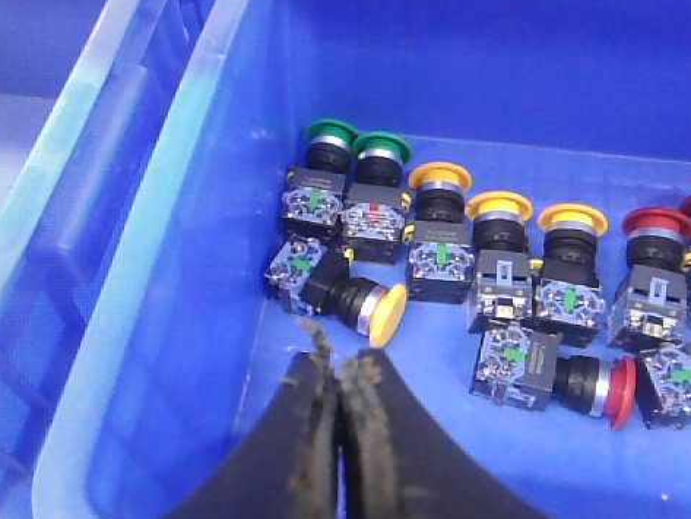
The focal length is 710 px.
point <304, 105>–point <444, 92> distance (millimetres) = 88
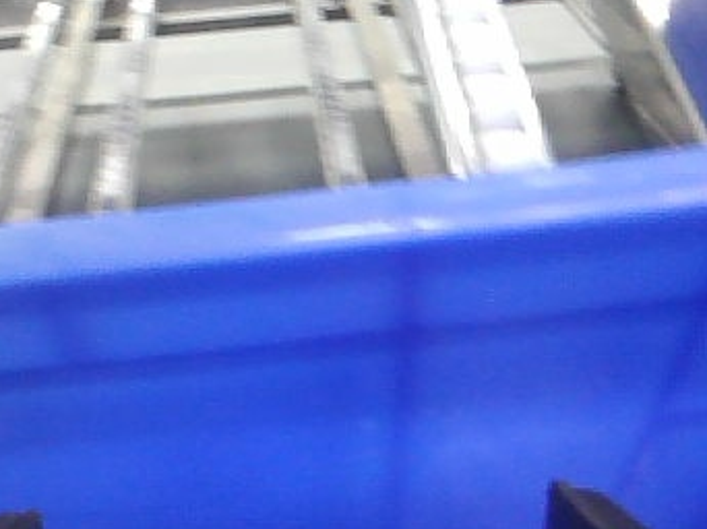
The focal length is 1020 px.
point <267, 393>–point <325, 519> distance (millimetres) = 69
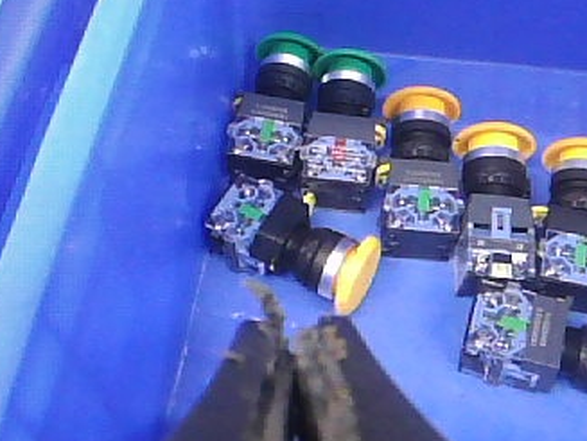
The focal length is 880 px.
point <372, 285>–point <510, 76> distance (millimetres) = 146
